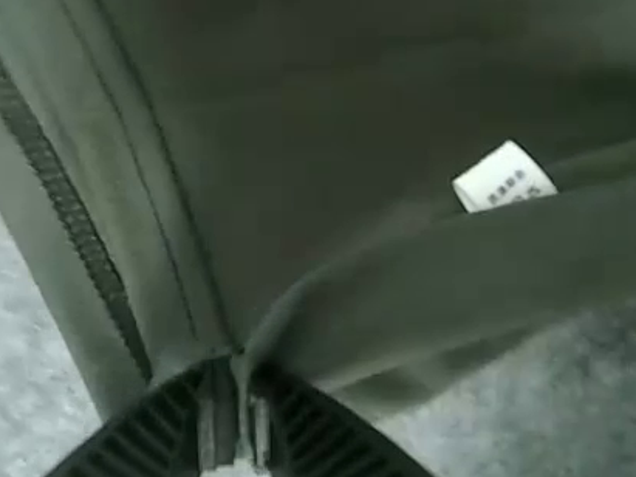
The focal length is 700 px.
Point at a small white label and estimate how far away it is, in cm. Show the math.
Pixel: (502, 177)
Opposite edges: (467, 212), (536, 163)
Size in pixels = √((536 - 467)² + (212 - 163)²) = 85 px
Physical size ≈ 1.9 cm
Distance = focal length × physical size / size in pixels = 700 × 1.9 / 85 = 15.6 cm
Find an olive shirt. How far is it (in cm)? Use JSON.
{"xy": [375, 121], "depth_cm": 15.9}
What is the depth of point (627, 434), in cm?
20.2
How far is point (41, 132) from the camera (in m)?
0.164
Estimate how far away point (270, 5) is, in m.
0.152
